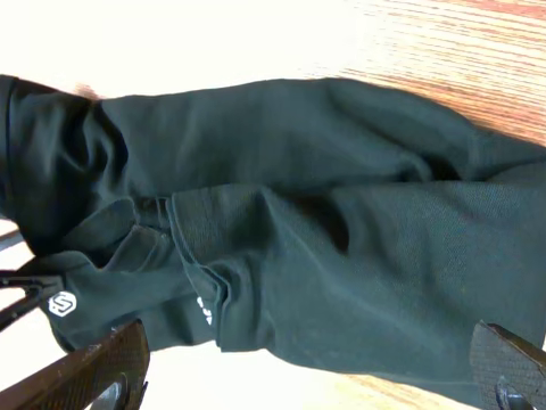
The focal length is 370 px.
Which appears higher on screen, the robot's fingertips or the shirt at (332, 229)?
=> The shirt at (332, 229) is higher in the photo.
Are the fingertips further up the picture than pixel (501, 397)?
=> Yes.
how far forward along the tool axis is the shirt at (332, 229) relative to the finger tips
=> About 10 cm along the axis.
